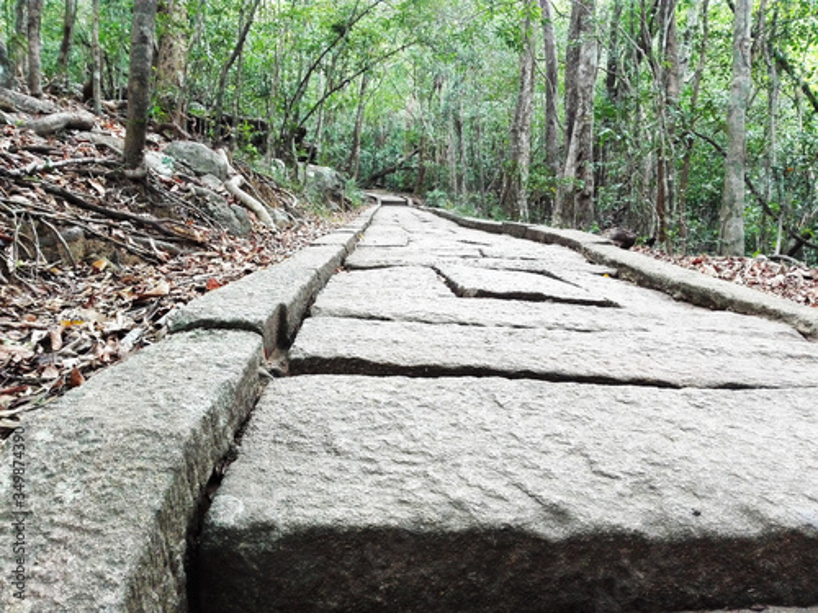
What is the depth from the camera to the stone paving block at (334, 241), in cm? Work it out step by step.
Opposite edges: (310, 245), (359, 236)
Real size across the view ≈ 35.2 cm
Apparent size = √((359 − 310)² + (245 − 236)²) = 50 px
Focal length ≈ 540 px
Depth = focal length × real size ÷ apparent size = 540 × 35.2 ÷ 50 = 380.2 cm
